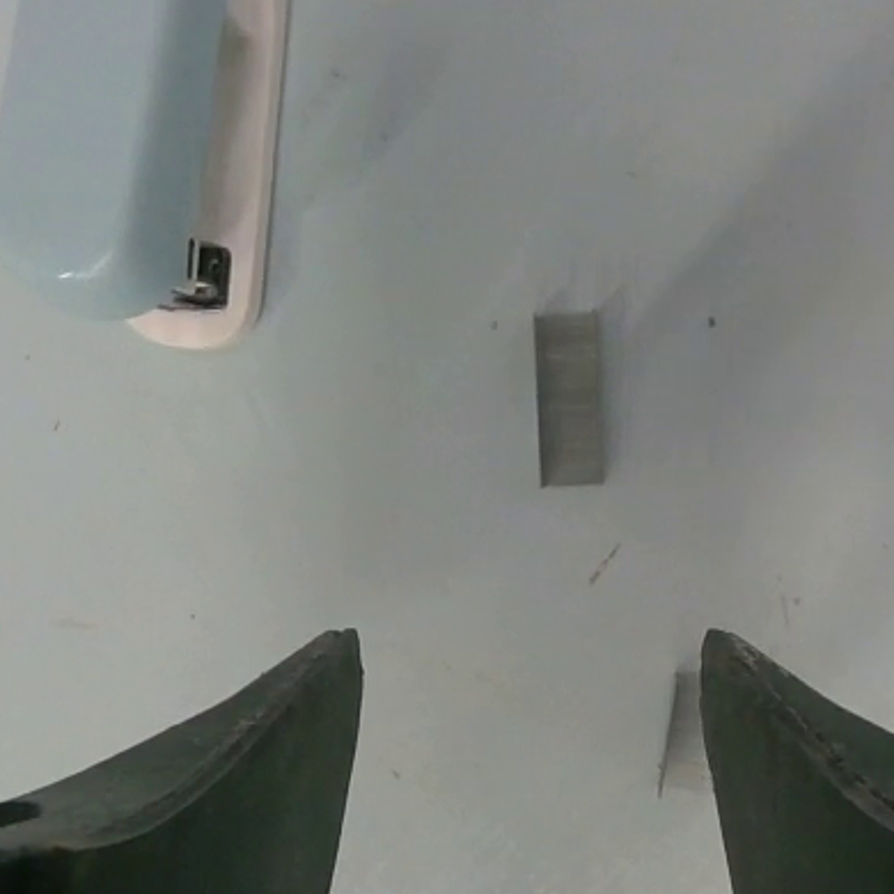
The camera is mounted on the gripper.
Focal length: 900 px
The span of the short grey strip along its longest direction is 0.036 meters.
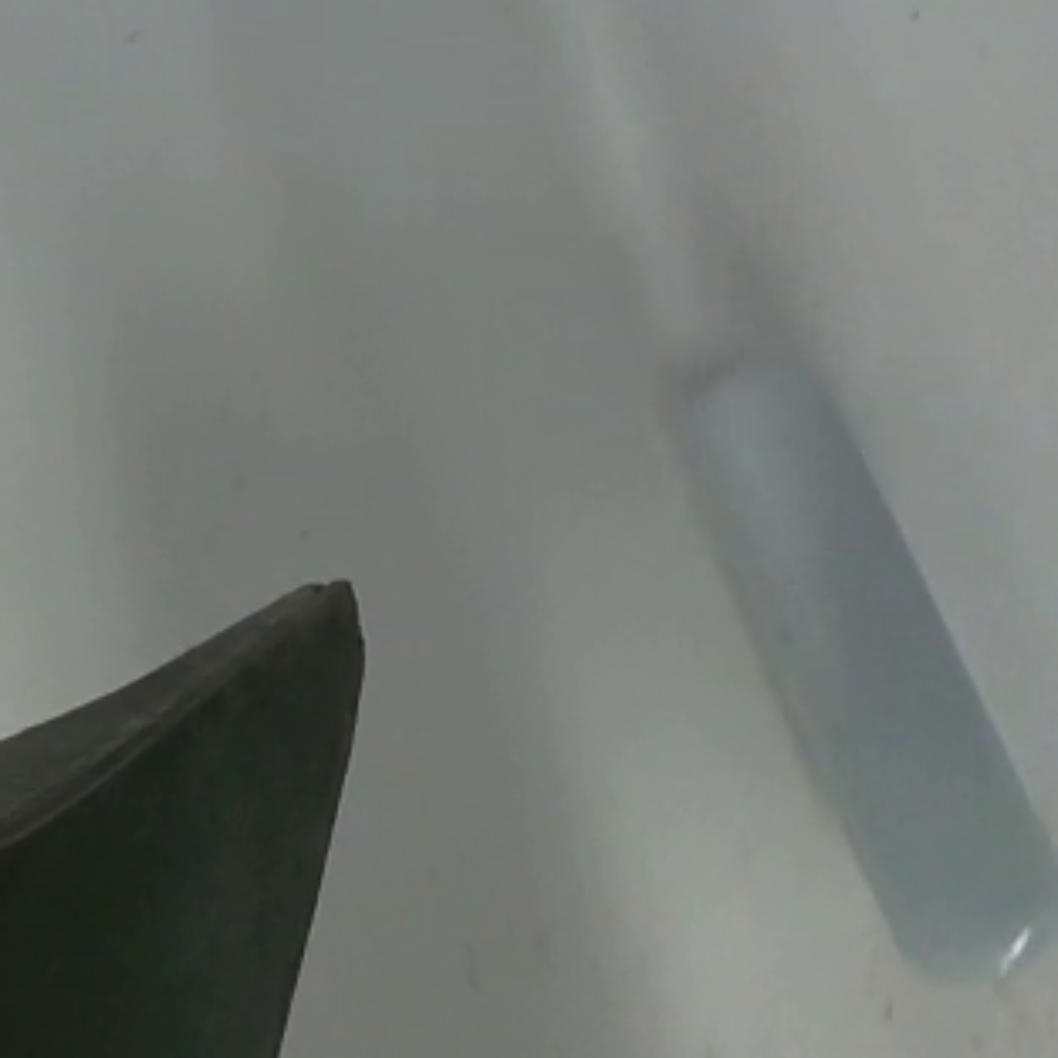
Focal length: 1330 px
The span of the pale bluish tube along its longest direction is 0.121 meters.
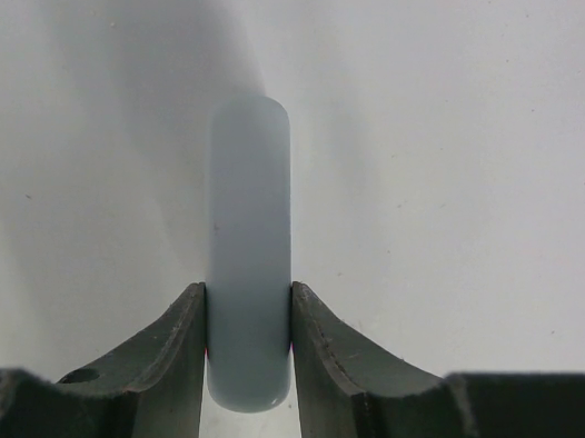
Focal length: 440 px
The span of the pale grey-blue rounded bar along its longest direction is 0.100 meters.
